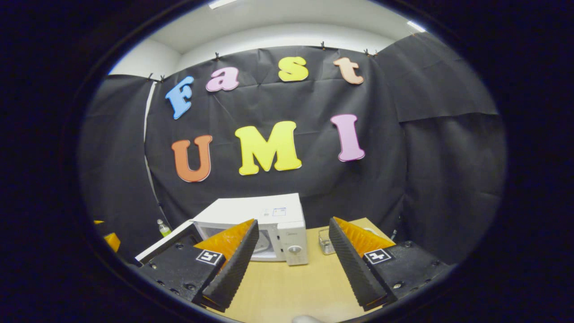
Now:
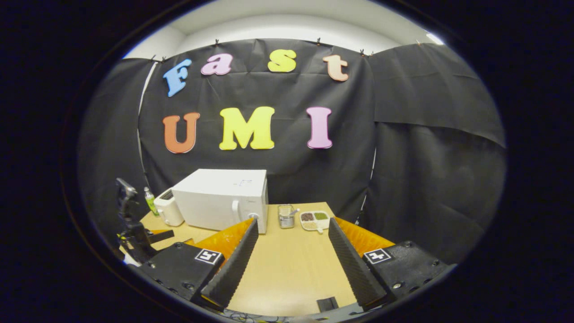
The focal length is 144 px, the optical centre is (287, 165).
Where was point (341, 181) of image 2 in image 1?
[378, 192]
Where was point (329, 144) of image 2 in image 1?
[362, 154]
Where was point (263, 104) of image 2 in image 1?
[281, 119]
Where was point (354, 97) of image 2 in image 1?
[374, 99]
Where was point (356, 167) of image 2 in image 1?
[391, 175]
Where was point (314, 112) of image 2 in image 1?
[339, 121]
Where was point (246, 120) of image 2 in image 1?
[266, 138]
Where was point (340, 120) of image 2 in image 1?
[367, 125]
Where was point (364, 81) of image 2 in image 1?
[379, 81]
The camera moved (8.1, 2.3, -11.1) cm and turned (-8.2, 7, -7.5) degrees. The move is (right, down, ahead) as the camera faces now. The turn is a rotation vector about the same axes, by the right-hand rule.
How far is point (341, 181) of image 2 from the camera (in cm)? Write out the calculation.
Match in image 1: (378, 192)
Lens distortion: too large to triangulate
Depth: about 102.9 cm
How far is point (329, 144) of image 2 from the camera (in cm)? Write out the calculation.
Match in image 1: (362, 154)
Lens distortion: too large to triangulate
Depth: about 94.1 cm
